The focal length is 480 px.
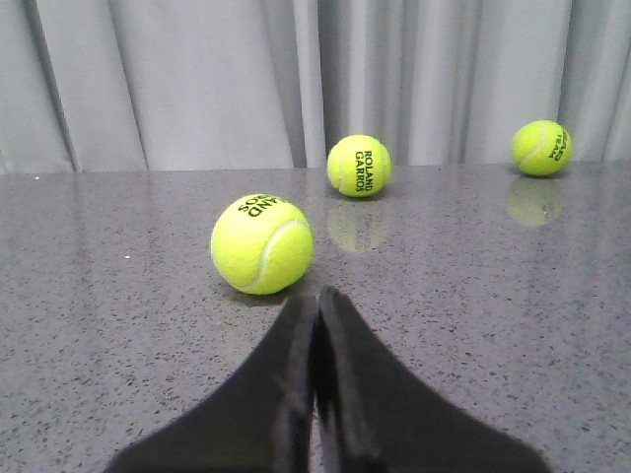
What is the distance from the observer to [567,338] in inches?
10.94

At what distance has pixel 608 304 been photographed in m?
0.310

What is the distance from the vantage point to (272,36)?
24.19 inches

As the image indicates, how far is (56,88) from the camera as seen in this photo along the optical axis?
0.635m

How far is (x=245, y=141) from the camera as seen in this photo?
2.127ft

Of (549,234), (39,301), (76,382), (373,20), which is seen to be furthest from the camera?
(373,20)

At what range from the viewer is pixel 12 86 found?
621mm

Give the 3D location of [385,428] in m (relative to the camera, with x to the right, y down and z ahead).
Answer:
(0.009, 0.028, 0.063)

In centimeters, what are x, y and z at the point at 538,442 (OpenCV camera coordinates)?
(9.5, 9.7, 20.8)

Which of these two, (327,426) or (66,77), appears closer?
(327,426)

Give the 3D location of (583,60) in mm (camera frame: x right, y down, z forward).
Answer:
(341, -197, 623)

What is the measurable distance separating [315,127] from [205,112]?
146 mm

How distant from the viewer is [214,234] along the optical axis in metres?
0.323

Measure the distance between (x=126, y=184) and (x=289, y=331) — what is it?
1.870 ft

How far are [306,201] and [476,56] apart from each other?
312 millimetres

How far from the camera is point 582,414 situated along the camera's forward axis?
0.729ft

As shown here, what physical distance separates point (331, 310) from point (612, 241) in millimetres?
379

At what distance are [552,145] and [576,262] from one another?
225 mm

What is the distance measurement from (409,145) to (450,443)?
0.623 metres

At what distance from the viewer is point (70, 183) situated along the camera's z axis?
629mm

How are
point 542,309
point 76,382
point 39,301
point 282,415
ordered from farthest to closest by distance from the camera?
point 39,301 > point 542,309 > point 76,382 > point 282,415

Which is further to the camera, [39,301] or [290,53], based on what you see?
[290,53]

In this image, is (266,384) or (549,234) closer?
(266,384)
